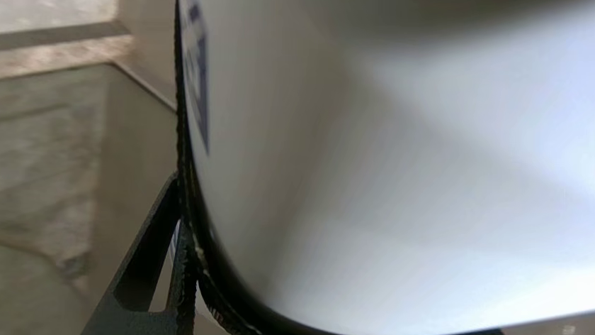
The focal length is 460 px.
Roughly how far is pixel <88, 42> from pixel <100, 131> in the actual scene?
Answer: roughly 19.5 cm
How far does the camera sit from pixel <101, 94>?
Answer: The depth is 79.4 cm.
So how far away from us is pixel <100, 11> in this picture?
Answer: The depth is 77.3 cm.
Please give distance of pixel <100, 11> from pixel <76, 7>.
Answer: My estimate is 5.1 cm.
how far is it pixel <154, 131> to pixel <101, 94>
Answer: Around 13.4 cm, point to point.
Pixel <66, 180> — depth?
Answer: About 83.0 cm.
